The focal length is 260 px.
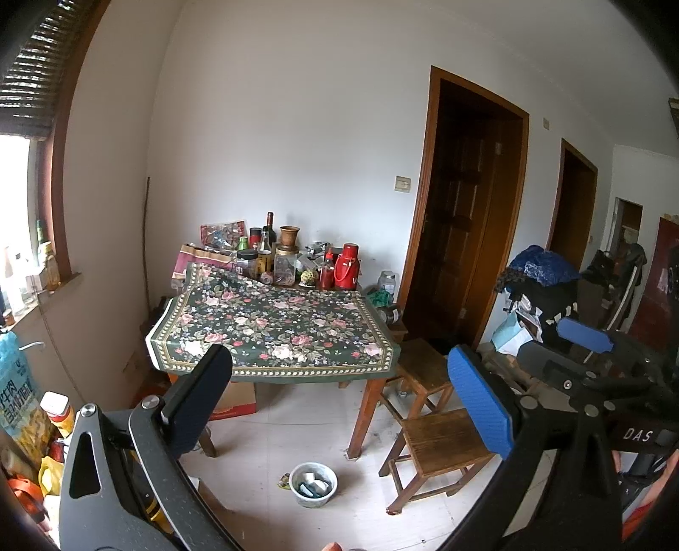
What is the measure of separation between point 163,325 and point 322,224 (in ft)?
3.058

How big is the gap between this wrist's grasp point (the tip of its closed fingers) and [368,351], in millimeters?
635

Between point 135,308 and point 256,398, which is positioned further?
point 256,398

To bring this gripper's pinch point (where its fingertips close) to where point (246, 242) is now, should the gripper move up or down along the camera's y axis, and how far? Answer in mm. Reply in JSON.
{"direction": "up", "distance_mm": 181}

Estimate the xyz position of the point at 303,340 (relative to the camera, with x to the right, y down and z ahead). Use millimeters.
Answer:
(-105, 198, 738)

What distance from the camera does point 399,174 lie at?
1324 mm

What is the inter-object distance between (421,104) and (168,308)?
5.109 ft

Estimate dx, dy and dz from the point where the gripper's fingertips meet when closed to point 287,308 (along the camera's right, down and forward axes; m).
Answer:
(-0.184, 0.092, 0.781)

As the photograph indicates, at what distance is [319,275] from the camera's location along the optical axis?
1.163 m

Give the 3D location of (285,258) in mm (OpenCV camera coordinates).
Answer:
(-225, -61, 1070)

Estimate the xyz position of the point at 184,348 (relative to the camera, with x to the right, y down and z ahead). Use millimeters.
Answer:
(-440, 214, 622)

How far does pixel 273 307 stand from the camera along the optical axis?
90.7cm

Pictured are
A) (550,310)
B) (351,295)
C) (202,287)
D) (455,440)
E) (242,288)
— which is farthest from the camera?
(550,310)

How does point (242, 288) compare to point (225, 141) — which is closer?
point (242, 288)

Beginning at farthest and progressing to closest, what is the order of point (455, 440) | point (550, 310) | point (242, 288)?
point (550, 310) → point (242, 288) → point (455, 440)

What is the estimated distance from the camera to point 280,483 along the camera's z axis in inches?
33.25

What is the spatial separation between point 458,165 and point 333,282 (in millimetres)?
1675

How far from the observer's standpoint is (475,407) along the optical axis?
8.5cm

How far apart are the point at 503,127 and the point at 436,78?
0.781 metres

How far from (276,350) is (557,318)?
164.7 centimetres

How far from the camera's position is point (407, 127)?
1228 mm

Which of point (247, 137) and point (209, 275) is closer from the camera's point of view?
point (209, 275)

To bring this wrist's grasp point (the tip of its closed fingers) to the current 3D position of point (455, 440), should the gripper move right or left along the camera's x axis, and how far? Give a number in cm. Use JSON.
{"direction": "right", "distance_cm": 40.0}

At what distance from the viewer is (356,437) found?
3.124 feet

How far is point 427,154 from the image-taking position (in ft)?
4.233

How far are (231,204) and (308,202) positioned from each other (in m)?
0.401

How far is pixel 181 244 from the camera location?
1239mm
